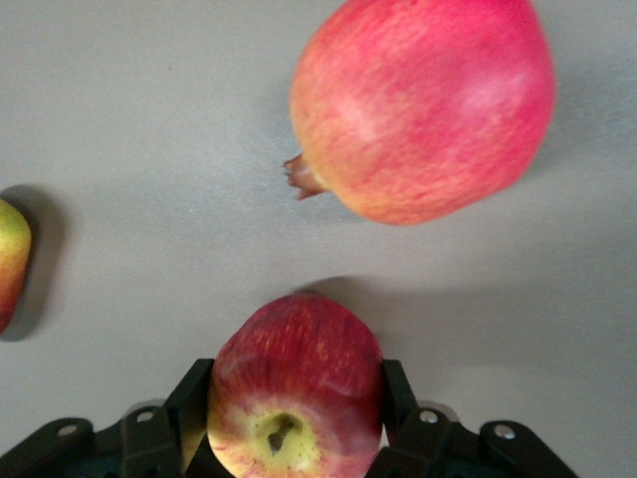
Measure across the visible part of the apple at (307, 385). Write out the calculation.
Actual span ≈ 6.0 cm
Edges: (211, 385), (381, 385)
Apparent span = 381 - 211 = 170 px
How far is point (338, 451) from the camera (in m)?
0.125
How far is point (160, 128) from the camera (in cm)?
18.7
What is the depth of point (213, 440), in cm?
13.6
